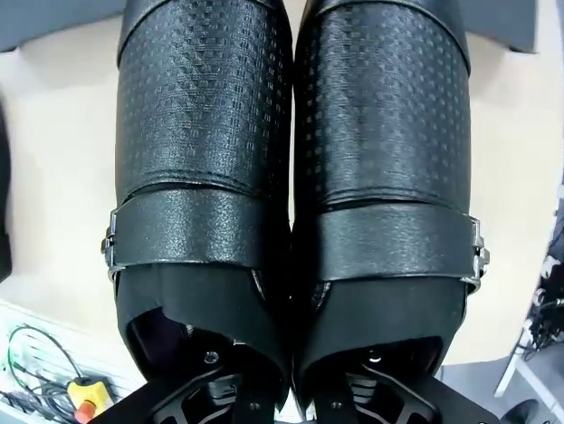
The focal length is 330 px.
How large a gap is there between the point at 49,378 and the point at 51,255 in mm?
452

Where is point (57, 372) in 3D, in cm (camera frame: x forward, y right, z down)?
(54.5, -50.0, 35.5)

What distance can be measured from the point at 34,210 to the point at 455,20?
0.460 metres

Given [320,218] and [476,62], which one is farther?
[476,62]

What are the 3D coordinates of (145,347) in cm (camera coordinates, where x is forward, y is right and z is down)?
(11.5, -5.4, 5.3)

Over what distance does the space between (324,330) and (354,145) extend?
6.5cm

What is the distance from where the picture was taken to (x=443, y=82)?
111 millimetres

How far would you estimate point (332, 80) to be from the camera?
0.380 ft

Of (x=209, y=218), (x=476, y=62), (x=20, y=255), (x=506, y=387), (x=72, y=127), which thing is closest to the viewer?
(x=209, y=218)

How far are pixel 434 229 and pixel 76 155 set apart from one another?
36.8 centimetres

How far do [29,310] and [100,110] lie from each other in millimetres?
315

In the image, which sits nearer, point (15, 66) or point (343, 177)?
point (343, 177)

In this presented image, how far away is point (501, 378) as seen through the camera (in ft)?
4.464

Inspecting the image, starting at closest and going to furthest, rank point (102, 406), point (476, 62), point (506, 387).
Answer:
point (476, 62) → point (102, 406) → point (506, 387)

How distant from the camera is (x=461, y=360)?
348mm

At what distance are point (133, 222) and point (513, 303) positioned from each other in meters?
0.428

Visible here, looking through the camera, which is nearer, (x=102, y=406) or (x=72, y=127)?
(x=72, y=127)

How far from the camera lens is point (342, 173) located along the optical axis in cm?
11.3

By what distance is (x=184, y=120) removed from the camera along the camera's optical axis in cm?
11.1

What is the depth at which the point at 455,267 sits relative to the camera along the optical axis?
103 millimetres

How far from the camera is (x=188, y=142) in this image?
11.1 cm

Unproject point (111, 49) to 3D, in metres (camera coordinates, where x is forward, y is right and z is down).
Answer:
(0.296, -0.187, -0.179)

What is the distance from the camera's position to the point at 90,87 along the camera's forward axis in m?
0.306
